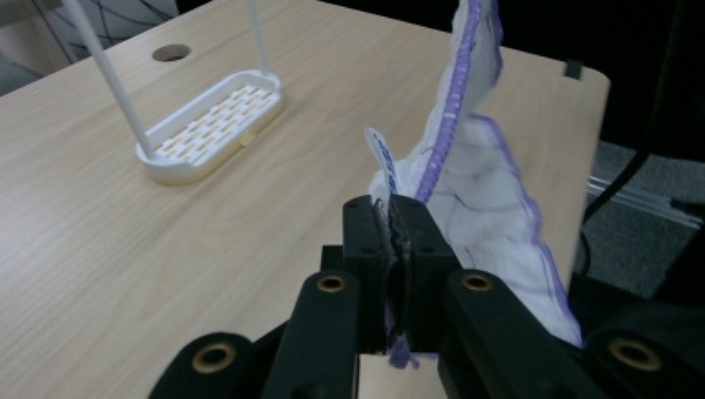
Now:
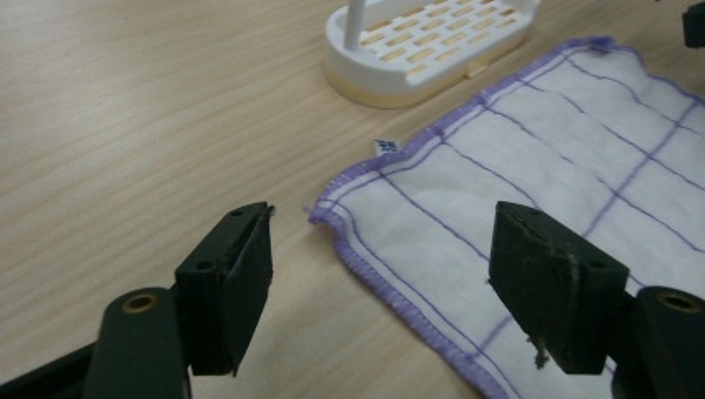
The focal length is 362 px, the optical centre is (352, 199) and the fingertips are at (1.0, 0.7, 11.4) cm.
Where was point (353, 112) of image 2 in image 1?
[168, 192]
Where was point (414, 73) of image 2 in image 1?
[200, 158]
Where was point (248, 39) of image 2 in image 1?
[94, 165]
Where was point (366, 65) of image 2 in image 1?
[161, 165]
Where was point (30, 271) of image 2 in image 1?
out of view
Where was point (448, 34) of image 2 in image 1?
[225, 123]
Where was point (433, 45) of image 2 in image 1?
[214, 135]
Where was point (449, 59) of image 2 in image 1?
[224, 140]
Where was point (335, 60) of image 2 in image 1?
[145, 166]
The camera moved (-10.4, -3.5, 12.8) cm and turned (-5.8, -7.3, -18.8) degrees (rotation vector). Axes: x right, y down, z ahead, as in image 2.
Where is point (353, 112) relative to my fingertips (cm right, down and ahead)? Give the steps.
In image 1: (168, 192)
Lens distortion: small
Corrected for the turn = (168, 192) rotated by (5.8, 7.3, 18.8) degrees = (237, 107)
Shift in x = 237 - 353 = -116 px
Pixels from centre = 237 - 352 = -115 px
Depth = (focal length × move right - pixels from centre × move ahead) / shift = (362 × (-10.4) - (-115) × 12.8) / (-116) = (-3764.8 - (-1472)) / (-116) = -2292.8 / (-116) = 19.8 cm
Right of the camera = (x - centre x) × depth / focal length = (353 - 352) × 19.8 / 362 = 0.1 cm
Down from the camera = (y - centre y) × depth / focal length = (112 - 199) × 19.8 / 362 = -4.8 cm
From the fingertips = (right, down, depth) - fingertips = (0.1, -4.8, 19.8) - (1.0, 0.7, 11.4) = (-0.9, -5.5, 8.4) cm
Between the fingers? no
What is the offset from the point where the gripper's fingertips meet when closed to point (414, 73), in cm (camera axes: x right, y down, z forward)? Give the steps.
In image 1: (200, 158)
Lens distortion: small
Corrected for the turn = (200, 158) rotated by (5.8, 7.3, 18.8) degrees = (275, 84)
Shift in x = 275 - 414 = -139 px
Pixels from centre = 275 - 352 = -77 px
Depth = (focal length × move right - pixels from centre × move ahead) / shift = (362 × (-10.4) - (-77) × 12.8) / (-139) = (-3764.8 - (-985.6)) / (-139) = -2779.2 / (-139) = 20.0 cm
Right of the camera = (x - centre x) × depth / focal length = (414 - 352) × 20.0 / 362 = 3.4 cm
Down from the camera = (y - centre y) × depth / focal length = (73 - 199) × 20.0 / 362 = -7.0 cm
From the fingertips = (right, down, depth) - fingertips = (3.4, -7.0, 20.0) - (1.0, 0.7, 11.4) = (2.4, -7.7, 8.6) cm
Between the fingers? no
